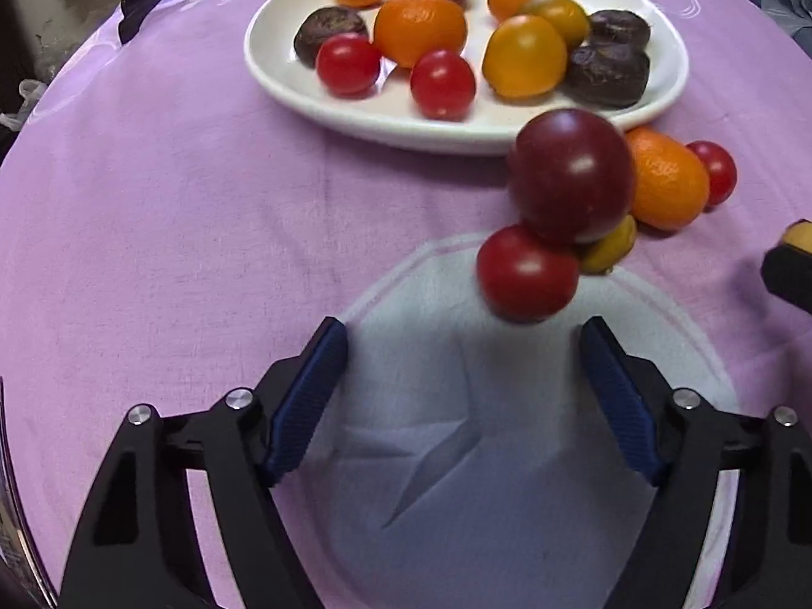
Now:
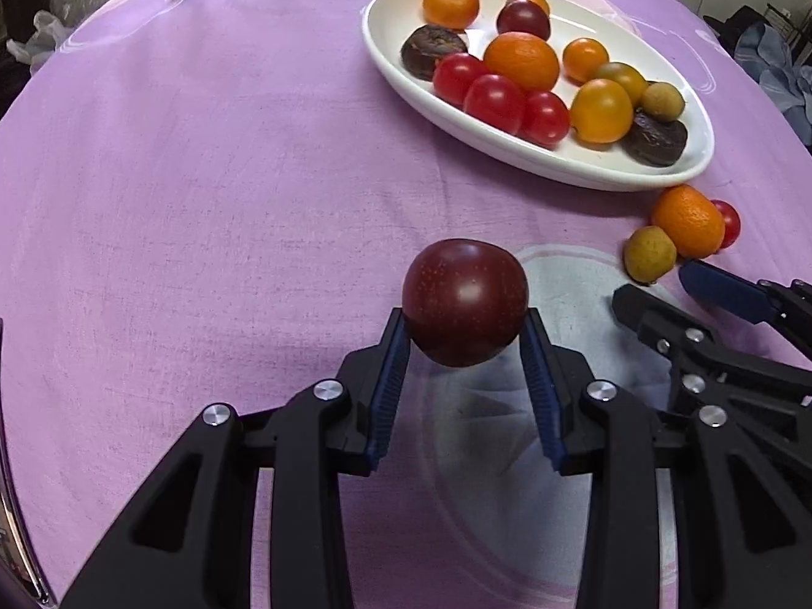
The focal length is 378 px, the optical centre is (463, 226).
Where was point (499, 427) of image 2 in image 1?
[382, 470]
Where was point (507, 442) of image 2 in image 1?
[392, 487]
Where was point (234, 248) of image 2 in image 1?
[143, 288]
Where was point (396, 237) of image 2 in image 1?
[274, 254]
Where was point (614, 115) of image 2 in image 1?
[536, 57]
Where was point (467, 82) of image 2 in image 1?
[346, 64]
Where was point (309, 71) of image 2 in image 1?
[217, 90]
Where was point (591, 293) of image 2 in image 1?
hidden
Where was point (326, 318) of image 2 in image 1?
[210, 350]
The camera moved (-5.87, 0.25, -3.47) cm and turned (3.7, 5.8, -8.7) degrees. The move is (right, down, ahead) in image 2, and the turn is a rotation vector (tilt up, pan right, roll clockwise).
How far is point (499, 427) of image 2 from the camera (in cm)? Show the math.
Same point in image 1: (382, 470)
Lens distortion: too large to triangulate
Estimated depth: about 12.3 cm
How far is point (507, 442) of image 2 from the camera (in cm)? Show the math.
Same point in image 1: (392, 487)
Lens distortion: too large to triangulate
Estimated depth: about 12.0 cm
